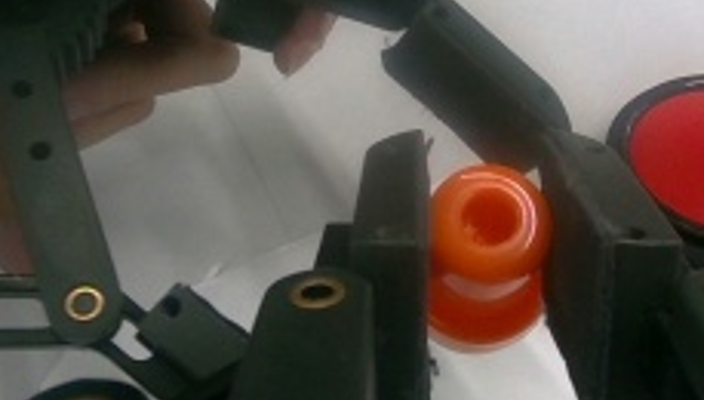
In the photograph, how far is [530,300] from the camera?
9.2 centimetres

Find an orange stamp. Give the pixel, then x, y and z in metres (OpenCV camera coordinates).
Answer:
[484,244], at (0.018, 0.006, 0.088)

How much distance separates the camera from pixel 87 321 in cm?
9.7

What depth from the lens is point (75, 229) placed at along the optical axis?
0.100 meters

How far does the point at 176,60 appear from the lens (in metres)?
0.166

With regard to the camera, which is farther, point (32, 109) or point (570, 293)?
point (32, 109)

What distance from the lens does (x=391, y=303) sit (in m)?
0.075

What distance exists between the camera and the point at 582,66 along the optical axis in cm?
23.3

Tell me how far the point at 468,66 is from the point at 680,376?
0.079 meters

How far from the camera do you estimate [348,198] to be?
0.711ft

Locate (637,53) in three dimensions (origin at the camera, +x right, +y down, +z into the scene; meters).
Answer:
(0.104, -0.053, 0.231)

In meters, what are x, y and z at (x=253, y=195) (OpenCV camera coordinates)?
(-0.032, -0.002, 0.226)

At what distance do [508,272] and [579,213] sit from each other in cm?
1.3

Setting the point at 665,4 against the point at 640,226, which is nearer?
the point at 640,226

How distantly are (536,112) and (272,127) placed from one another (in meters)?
0.131

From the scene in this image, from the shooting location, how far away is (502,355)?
173 millimetres

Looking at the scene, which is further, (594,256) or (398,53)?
(398,53)

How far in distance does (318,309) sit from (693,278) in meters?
0.040
